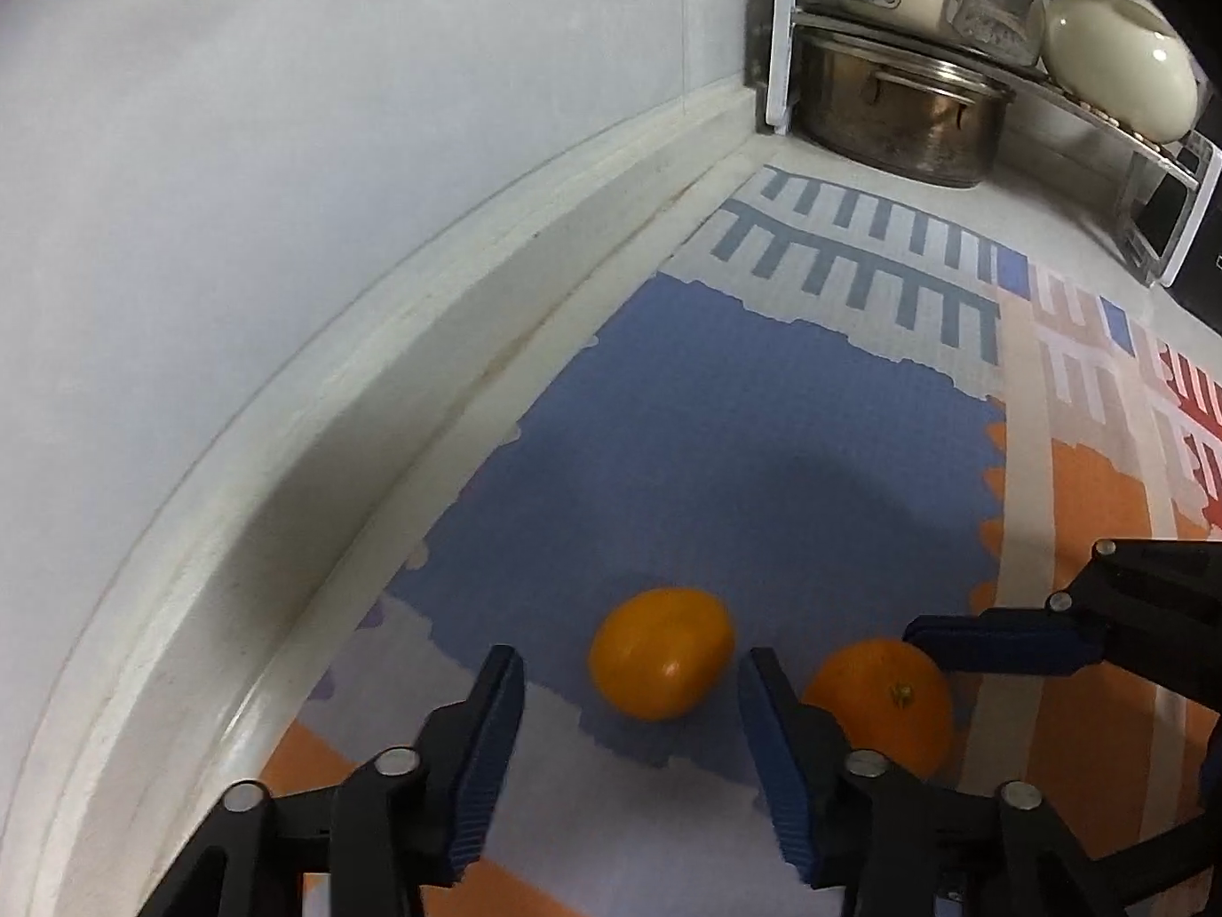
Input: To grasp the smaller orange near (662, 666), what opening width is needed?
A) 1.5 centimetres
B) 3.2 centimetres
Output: B) 3.2 centimetres
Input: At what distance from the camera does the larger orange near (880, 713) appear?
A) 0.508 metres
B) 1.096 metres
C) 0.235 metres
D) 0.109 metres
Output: D) 0.109 metres
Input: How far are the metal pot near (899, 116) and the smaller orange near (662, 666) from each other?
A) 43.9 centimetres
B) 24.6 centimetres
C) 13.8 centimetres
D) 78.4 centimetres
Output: A) 43.9 centimetres
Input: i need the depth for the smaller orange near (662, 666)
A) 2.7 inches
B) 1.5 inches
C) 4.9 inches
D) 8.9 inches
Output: C) 4.9 inches
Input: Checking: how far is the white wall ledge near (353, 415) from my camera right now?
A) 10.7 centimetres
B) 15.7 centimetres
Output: B) 15.7 centimetres
